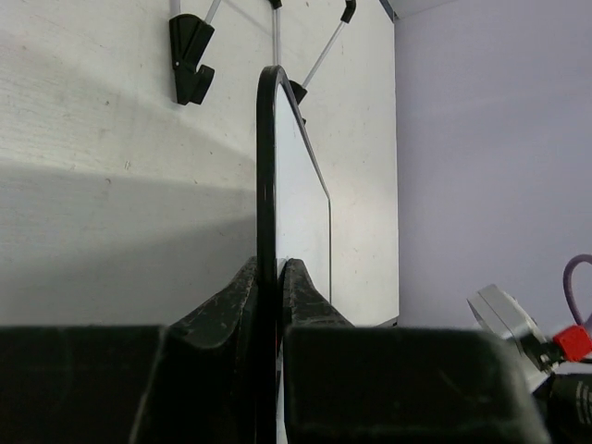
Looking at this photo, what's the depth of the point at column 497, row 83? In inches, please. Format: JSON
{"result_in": 29.7}

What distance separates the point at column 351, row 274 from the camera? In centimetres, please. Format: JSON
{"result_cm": 58.9}

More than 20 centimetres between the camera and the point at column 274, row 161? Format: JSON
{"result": false}

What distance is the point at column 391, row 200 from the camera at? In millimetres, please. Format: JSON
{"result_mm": 770}

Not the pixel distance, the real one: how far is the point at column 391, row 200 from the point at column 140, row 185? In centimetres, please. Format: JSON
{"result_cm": 59.4}

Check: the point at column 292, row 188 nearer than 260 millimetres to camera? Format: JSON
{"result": true}

